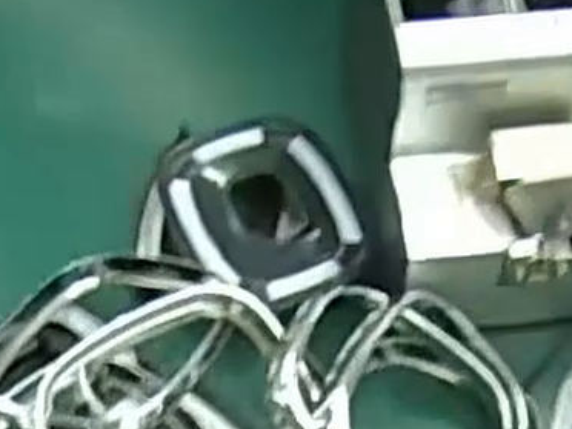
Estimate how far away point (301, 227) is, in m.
0.61
